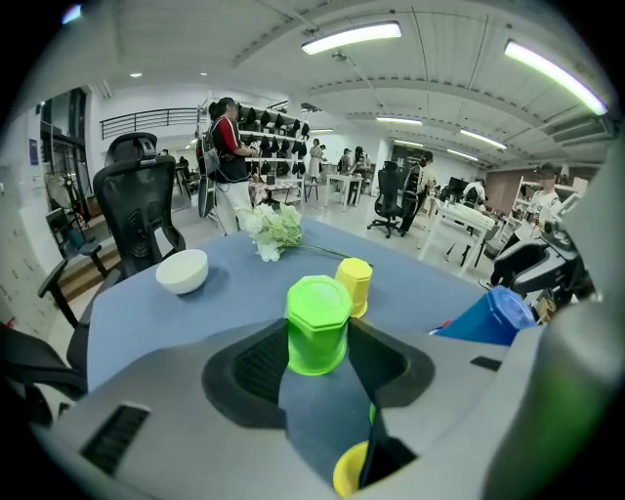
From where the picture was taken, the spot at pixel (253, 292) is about 24.6 centimeters away.
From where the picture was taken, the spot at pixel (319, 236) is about 44.6 centimeters away.
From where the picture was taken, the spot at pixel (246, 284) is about 25.9 centimeters away.
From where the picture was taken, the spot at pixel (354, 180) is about 314.3 centimeters away.
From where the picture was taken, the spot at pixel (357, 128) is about 413.1 centimeters away.
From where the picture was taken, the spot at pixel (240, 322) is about 19.3 centimeters away.
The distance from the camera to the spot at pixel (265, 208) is 32.2 centimeters.
